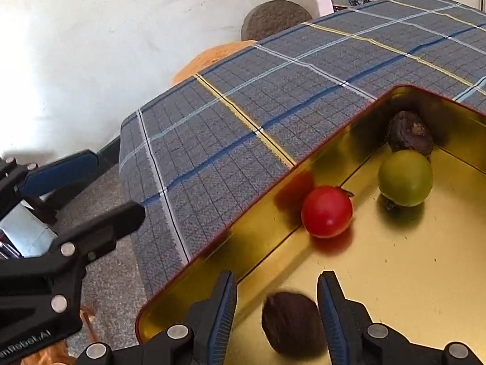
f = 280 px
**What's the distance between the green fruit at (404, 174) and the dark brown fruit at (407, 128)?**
In the real scene, the green fruit at (404, 174) and the dark brown fruit at (407, 128) are separated by 0.045 m, point to point.

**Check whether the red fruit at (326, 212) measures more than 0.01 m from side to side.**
Yes

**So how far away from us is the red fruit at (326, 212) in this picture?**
The red fruit at (326, 212) appears at a camera distance of 0.158 m.

